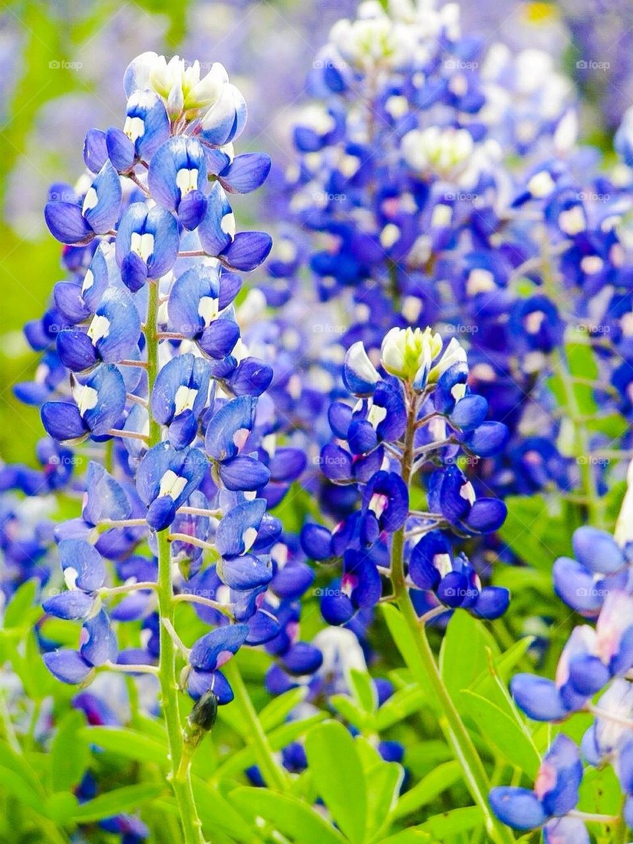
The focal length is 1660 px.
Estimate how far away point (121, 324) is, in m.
0.26
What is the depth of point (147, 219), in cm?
26.4
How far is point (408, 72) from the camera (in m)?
0.43
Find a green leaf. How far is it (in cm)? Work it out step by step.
Pixel: (274, 740)
Edge pixels: (213, 774), (325, 715)
Size in pixels = √((325 - 213)² + (774 - 715)²) = 127 px
Actual size ≈ 2.4 cm
Depth = focal length × actual size / size in pixels = 1660 × 2.4 / 127 = 31.4 cm
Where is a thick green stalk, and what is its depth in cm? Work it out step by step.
Pixel: (256, 730)
Edge pixels: (229, 661), (279, 791)
Size in pixels = √((279 - 229)² + (791 - 661)²) = 139 px
Actual size ≈ 2.6 cm
Depth = focal length × actual size / size in pixels = 1660 × 2.6 / 139 = 31.1 cm
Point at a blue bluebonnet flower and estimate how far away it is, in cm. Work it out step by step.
Pixel: (162, 390)
Edge pixels: (138, 833), (150, 53)
Size in pixels = √((150 - 138)² + (833 - 53)²) = 780 px
Actual size ≈ 12.7 cm
Depth = focal length × actual size / size in pixels = 1660 × 12.7 / 780 = 27.0 cm
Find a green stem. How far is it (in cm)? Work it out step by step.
Pixel: (581, 445)
Edge pixels: (560, 352), (600, 526)
Size in pixels = √((600 - 560)² + (526 - 352)²) = 179 px
Actual size ≈ 4.1 cm
Depth = focal length × actual size / size in pixels = 1660 × 4.1 / 179 = 38.0 cm
